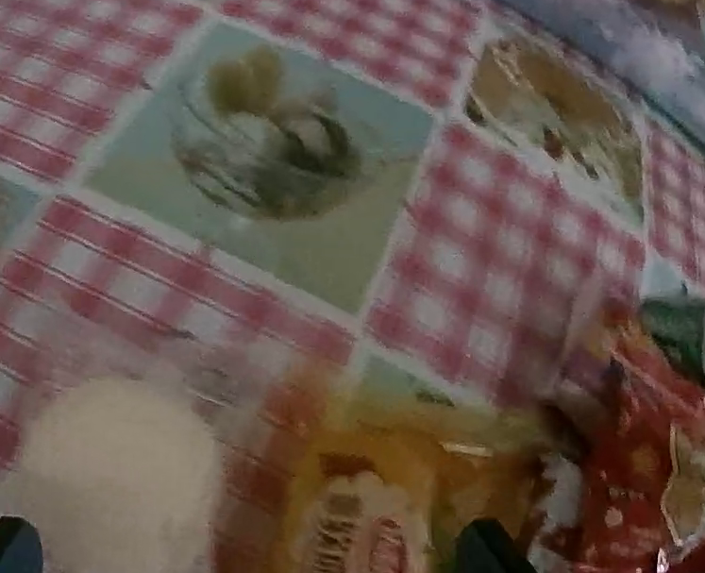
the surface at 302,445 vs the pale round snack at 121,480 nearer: the pale round snack at 121,480
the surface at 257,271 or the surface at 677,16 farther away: the surface at 677,16
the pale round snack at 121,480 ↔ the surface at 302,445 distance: 0.068 m
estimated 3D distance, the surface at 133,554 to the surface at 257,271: 0.108 m
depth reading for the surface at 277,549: 0.134 m
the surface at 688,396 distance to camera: 0.177 m
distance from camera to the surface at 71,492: 0.116 m
